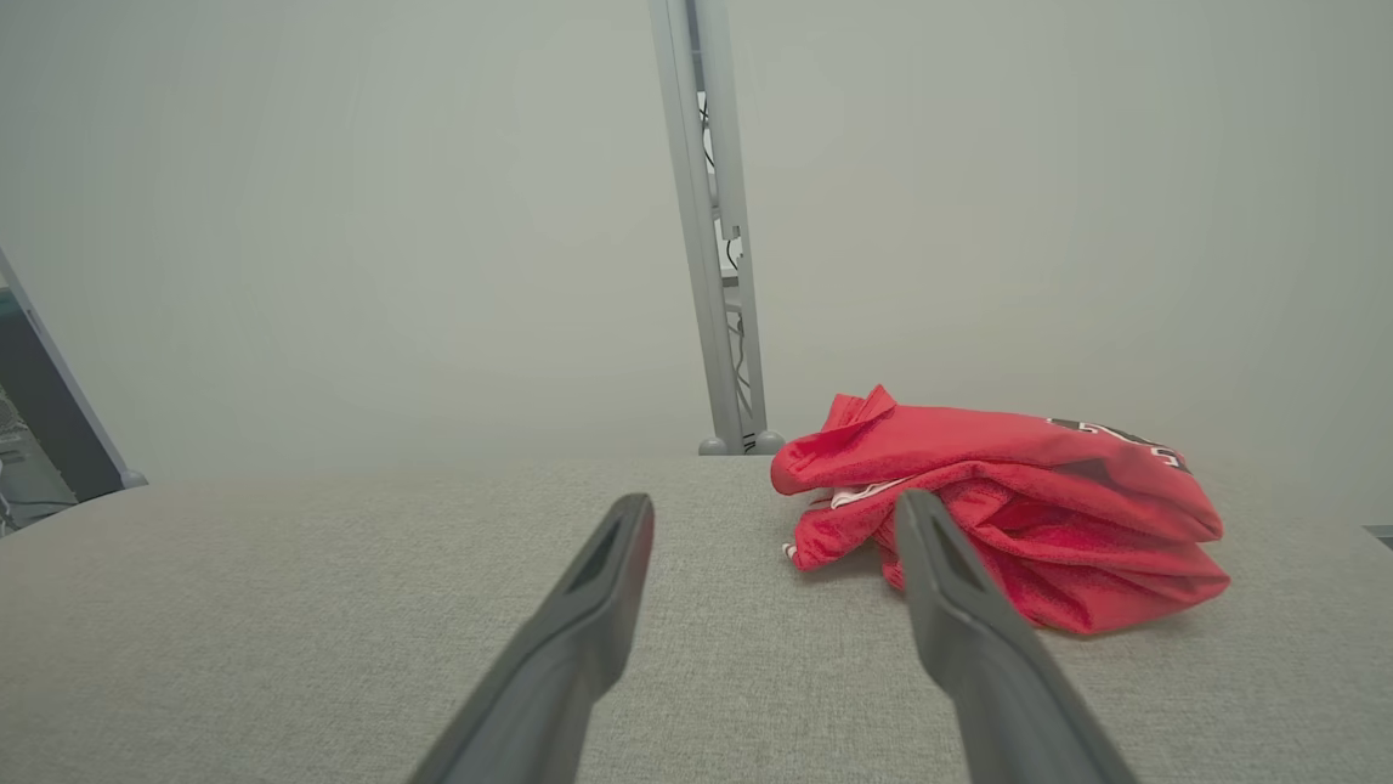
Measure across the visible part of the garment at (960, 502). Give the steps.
Physical size ≈ 20.3 cm
Opposite edges: (771, 465), (1204, 552)
Size in the image = √((1204 - 771)² + (552 - 465)²) = 442 px
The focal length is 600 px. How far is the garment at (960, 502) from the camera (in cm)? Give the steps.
Depth = focal length · physical size / size in the image = 600 · 20.3 / 442 = 27.6 cm
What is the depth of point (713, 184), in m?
0.67
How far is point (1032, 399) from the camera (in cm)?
72.3
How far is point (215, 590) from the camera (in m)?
0.35
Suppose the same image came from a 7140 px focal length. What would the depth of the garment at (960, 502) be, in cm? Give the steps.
Depth = focal length · physical size / size in the image = 7140 · 20.3 / 442 = 327.9 cm
